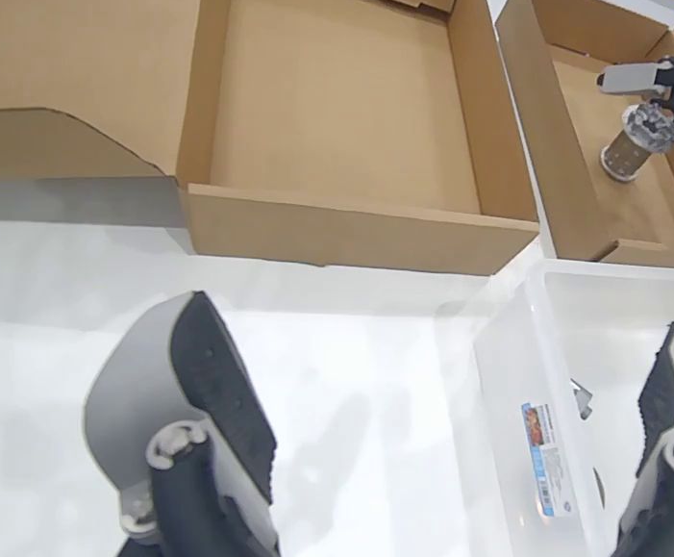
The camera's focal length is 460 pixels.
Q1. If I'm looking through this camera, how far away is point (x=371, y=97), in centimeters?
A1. 39.8 cm

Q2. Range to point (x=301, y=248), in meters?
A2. 0.297 m

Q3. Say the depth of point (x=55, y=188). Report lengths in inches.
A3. 12.1 in

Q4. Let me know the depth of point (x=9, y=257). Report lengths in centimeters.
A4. 28.5 cm

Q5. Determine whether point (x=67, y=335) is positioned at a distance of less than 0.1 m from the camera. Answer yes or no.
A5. no

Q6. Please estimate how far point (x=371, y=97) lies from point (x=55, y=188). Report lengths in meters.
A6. 0.239 m

